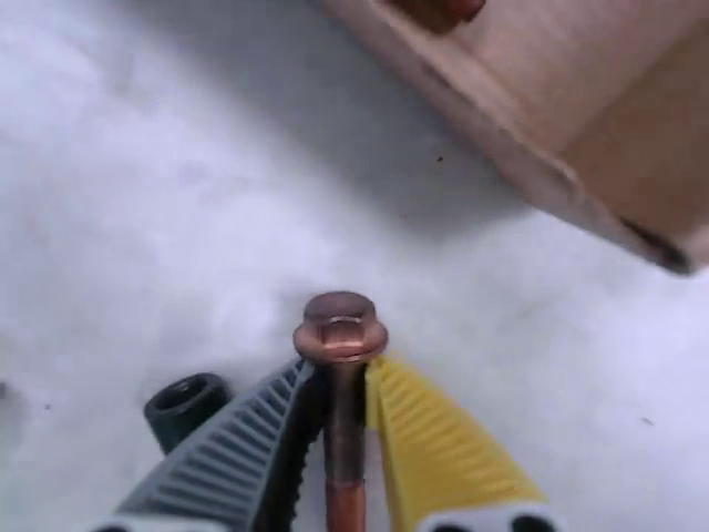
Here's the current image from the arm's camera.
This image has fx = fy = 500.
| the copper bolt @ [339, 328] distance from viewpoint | 10.7cm |
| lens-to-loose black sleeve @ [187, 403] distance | 10.9cm |
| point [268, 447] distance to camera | 9.2cm |
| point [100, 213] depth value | 11.0cm |
